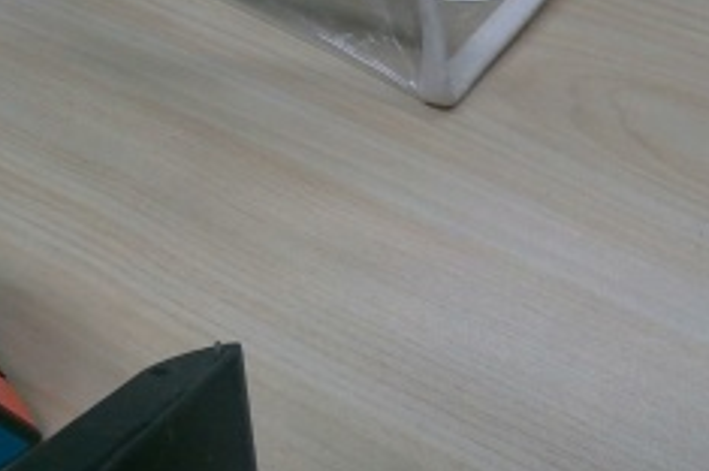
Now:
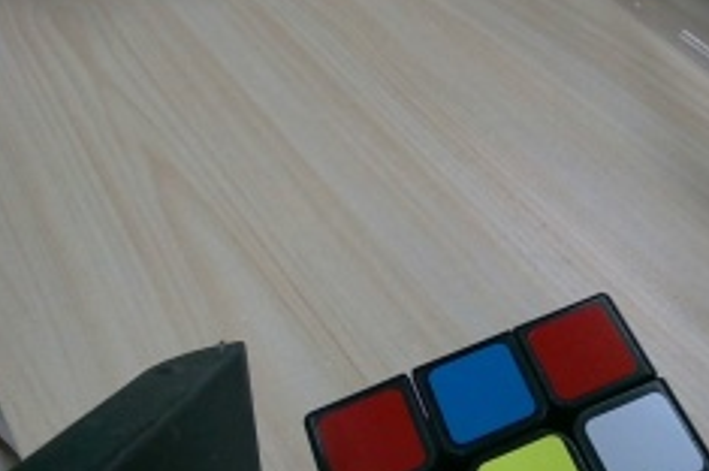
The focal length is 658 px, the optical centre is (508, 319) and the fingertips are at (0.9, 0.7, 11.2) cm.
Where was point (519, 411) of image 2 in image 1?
out of view
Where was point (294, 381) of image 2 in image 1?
out of view
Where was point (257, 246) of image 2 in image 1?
out of view
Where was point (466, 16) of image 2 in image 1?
out of view
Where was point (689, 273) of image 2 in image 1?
[62, 126]
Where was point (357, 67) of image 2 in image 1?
out of view
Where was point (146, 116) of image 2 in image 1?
out of view
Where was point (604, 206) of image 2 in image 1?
out of view
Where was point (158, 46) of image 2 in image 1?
out of view
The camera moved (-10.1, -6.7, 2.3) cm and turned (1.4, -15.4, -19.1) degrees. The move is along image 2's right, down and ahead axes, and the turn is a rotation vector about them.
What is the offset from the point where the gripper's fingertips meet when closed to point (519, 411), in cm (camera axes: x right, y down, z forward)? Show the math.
Same point in image 1: out of view, so can't triangulate
Depth by eye ≈ 10.5 cm
Right of the camera = (x - centre x) * depth / focal length = (519 - 508) * 10.5 / 658 = 0.2 cm
Down from the camera = (y - centre y) * depth / focal length = (411 - 319) * 10.5 / 658 = 1.5 cm
Offset = (right, down, depth) - fingertips = (0.2, 1.5, 10.5) - (0.9, 0.7, 11.2) = (-0.7, 0.8, -0.7) cm
Between the fingers? yes
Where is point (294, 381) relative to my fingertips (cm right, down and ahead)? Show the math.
Same point in image 1: out of view, so can't triangulate
Depth by eye ≈ 17.2 cm
Right of the camera = (x - centre x) * depth / focal length = (294 - 508) * 17.2 / 658 = -5.6 cm
Down from the camera = (y - centre y) * depth / focal length = (381 - 319) * 17.2 / 658 = 1.6 cm
Offset = (right, down, depth) - fingertips = (-5.6, 1.6, 17.2) - (0.9, 0.7, 11.2) = (-6.5, 0.9, 6.0) cm
Between the fingers? no
